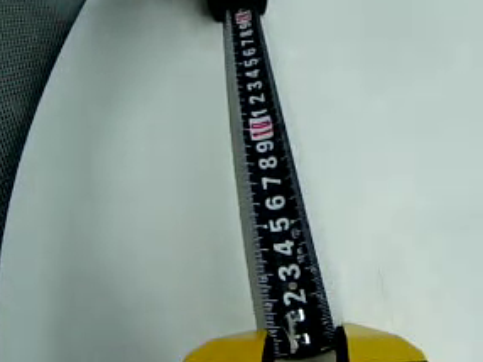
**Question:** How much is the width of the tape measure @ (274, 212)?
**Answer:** 2.5 cm

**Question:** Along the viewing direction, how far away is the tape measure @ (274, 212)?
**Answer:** 14.5 cm

